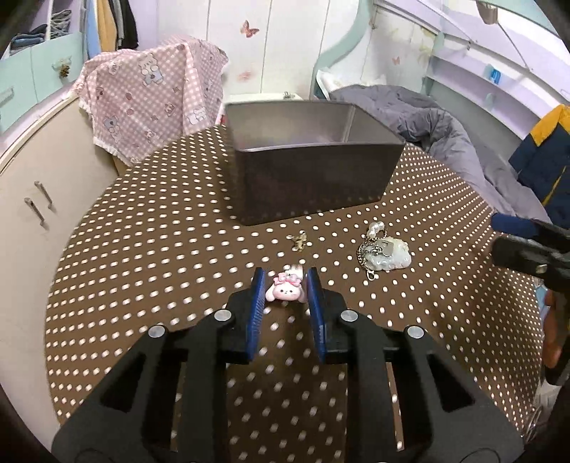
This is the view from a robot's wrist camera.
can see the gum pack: NO.
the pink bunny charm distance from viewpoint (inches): 4.9
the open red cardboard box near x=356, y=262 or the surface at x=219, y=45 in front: No open red cardboard box in this image.
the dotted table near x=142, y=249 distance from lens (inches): 5.7
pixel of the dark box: x=314, y=177
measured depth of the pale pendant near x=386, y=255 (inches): 6.0
